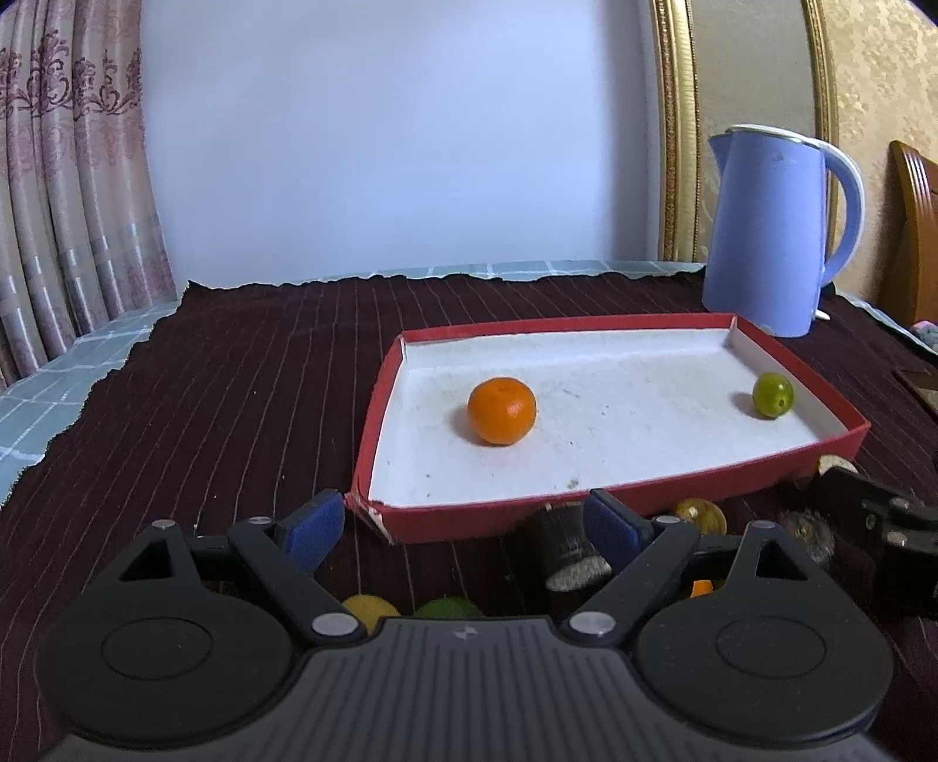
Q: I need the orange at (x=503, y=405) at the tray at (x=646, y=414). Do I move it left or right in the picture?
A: right
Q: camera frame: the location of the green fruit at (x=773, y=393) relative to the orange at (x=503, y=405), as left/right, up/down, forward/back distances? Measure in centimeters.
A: 19.6cm right / 0.7cm up / 0.2cm back
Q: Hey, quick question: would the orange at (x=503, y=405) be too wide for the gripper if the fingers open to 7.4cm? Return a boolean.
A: false
